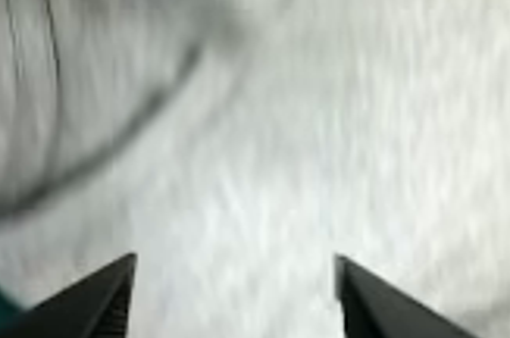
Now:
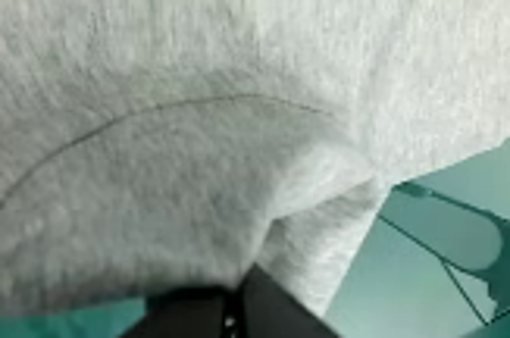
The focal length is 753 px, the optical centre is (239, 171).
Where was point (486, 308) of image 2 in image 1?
out of view
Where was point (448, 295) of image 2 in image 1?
out of view
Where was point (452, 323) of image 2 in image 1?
out of view
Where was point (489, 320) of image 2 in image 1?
out of view
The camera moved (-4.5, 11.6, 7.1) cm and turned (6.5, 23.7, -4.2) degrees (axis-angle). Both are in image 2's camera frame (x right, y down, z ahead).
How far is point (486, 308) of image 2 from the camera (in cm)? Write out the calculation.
Same point in image 1: out of view, so can't triangulate
Depth ≈ 49.5 cm
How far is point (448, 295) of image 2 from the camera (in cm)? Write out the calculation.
Same point in image 1: out of view, so can't triangulate
Depth ≈ 45.1 cm
